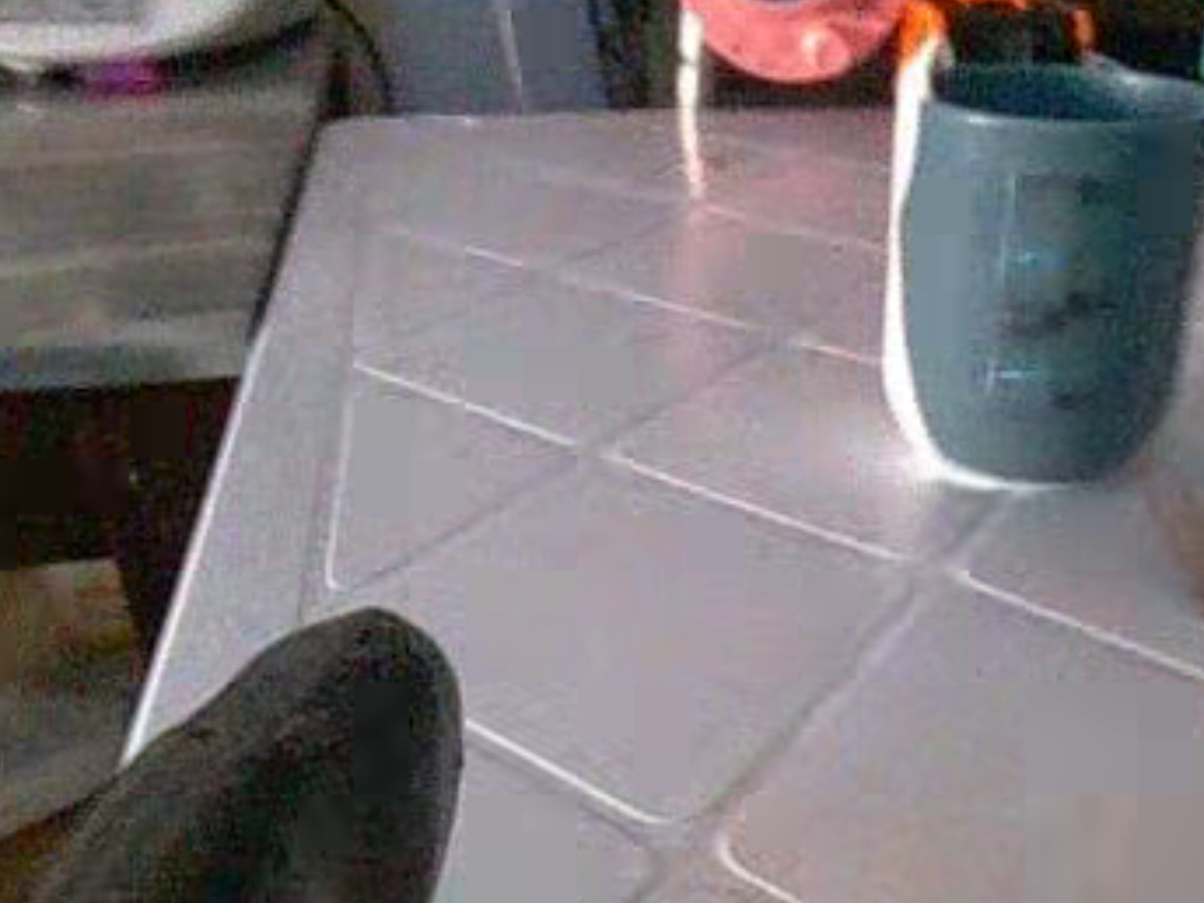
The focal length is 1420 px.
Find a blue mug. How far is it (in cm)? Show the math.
Pixel: (1055, 187)
Edge pixels: (892, 261), (1189, 278)
Apparent size = sqrt((1189 - 892)^2 + (278 - 261)^2) = 297 px
Physical size: about 6.9 cm
Distance from the camera = focal length * physical size / apparent size = 1420 * 6.9 / 297 = 33.0 cm
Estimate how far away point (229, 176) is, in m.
0.606
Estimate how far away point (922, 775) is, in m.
0.253
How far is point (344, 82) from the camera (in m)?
0.921
